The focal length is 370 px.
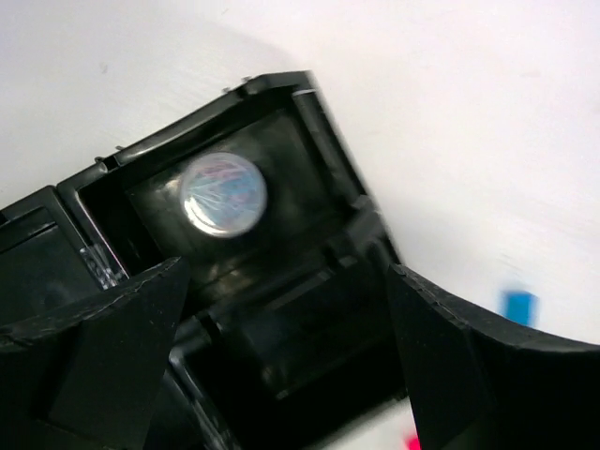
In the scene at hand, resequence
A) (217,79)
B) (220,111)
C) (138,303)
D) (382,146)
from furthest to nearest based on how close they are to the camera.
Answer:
(382,146), (217,79), (220,111), (138,303)

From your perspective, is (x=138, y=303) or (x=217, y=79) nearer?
(x=138, y=303)

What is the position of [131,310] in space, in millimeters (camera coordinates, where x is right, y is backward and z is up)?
(-47, -103, -23)

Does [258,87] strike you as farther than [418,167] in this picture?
No

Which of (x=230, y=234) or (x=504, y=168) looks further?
(x=504, y=168)

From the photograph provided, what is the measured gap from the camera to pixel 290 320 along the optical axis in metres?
0.320

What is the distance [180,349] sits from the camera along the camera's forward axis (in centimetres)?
23.3

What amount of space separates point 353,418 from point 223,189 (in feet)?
0.606

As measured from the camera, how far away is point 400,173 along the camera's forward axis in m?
0.322

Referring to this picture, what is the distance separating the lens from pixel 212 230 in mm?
259

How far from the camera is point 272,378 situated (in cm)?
32.3

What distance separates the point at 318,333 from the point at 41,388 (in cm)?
27.2

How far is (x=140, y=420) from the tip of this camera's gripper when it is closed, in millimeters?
71

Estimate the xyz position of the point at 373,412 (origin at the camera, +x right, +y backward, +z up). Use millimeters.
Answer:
(51, -256, -129)

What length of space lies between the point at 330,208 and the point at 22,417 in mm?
266

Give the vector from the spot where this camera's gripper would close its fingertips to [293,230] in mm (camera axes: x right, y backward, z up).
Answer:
(1, -165, 15)

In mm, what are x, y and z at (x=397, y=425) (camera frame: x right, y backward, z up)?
(92, -344, -185)

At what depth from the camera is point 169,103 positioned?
0.292 meters

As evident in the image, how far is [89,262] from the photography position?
22.0cm

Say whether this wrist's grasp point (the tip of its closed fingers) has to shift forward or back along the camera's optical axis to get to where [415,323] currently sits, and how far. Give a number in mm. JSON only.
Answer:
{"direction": "back", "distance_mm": 38}

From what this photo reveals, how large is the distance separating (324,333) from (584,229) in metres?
0.268

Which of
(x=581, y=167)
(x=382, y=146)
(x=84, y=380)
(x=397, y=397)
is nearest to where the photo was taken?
(x=84, y=380)

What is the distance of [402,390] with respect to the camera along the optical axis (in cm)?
26.1

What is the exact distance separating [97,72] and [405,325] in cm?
29.3

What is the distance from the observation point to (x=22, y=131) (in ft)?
0.918

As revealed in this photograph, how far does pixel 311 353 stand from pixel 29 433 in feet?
0.897

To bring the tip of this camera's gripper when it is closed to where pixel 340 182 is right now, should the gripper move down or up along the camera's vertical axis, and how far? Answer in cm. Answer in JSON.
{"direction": "up", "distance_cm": 5.0}
